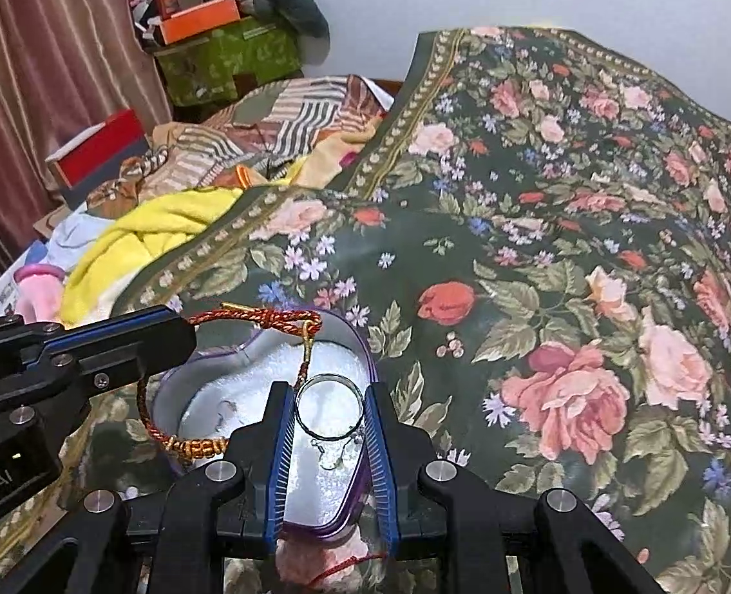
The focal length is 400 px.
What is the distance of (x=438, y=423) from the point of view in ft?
0.545

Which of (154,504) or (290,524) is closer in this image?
(154,504)

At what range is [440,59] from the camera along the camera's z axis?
1.590 feet

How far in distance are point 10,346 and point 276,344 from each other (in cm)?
11.9

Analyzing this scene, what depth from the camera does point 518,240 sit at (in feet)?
0.811

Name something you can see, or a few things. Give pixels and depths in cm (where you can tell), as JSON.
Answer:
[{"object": "clear ring", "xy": [330, 408]}, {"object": "floral bedspread", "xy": [592, 259], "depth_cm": 20.7}, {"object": "heart-shaped purple jewelry box", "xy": [239, 393], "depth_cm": 16.9}]

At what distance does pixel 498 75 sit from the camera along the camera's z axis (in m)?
0.457

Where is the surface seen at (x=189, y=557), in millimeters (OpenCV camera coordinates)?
(-27, 43, 50)

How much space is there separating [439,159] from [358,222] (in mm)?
207

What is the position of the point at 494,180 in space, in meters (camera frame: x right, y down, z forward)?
(0.143, -0.127, 0.409)

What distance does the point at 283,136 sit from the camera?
814 mm

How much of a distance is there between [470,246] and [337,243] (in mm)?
80

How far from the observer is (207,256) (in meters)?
0.263

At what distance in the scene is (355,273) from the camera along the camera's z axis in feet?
0.757

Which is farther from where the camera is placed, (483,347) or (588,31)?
(588,31)

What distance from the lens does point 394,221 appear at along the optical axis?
24.7 cm

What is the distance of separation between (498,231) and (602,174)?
9.77 inches
